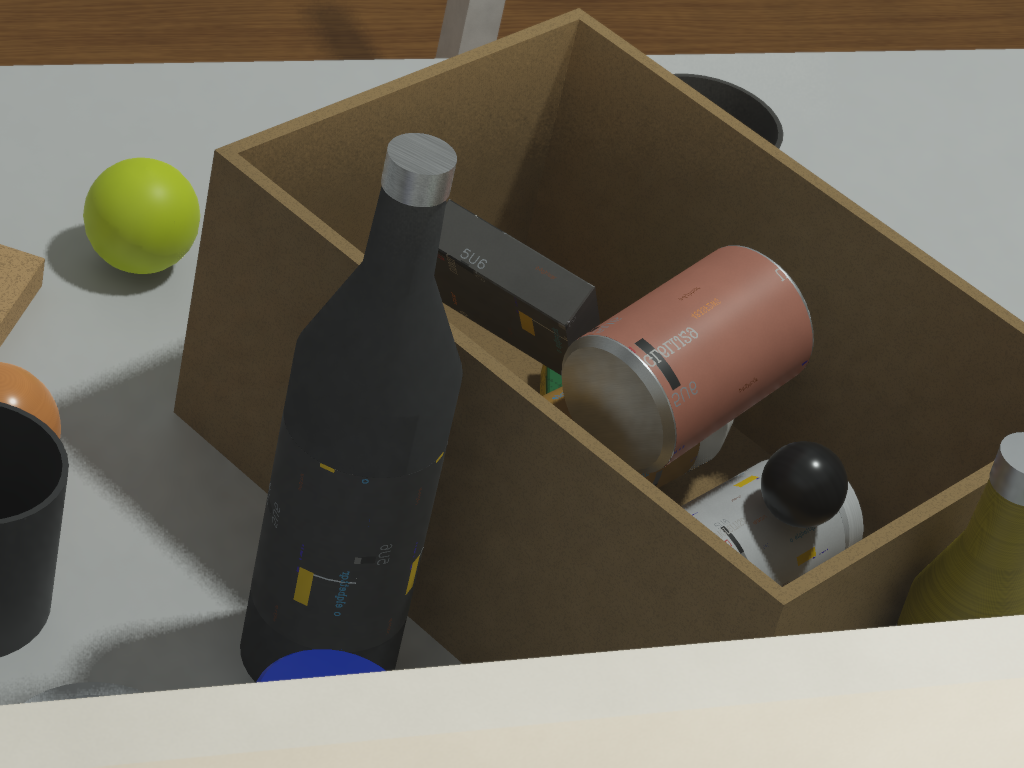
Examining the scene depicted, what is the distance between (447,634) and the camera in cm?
150.5

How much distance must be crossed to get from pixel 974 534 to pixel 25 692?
1.460 ft

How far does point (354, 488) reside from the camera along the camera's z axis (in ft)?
4.503

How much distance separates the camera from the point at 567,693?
69.2 centimetres

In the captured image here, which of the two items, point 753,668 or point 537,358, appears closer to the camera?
point 753,668

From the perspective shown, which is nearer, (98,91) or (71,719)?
(71,719)

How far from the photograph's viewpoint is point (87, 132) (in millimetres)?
1784

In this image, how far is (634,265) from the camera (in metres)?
1.694

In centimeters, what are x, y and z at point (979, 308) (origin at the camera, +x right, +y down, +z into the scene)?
(23.2, -3.7, 152.6)

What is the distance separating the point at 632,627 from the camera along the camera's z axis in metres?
1.403

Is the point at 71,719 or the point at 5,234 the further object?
the point at 5,234

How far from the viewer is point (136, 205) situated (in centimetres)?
164.8

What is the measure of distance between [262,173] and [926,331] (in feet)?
1.132

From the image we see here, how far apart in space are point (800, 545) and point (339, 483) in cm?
27.3

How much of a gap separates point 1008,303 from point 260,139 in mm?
526

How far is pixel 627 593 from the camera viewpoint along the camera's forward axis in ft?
4.582

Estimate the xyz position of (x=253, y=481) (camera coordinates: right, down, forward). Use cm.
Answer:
(-13.3, 5.0, 157.8)
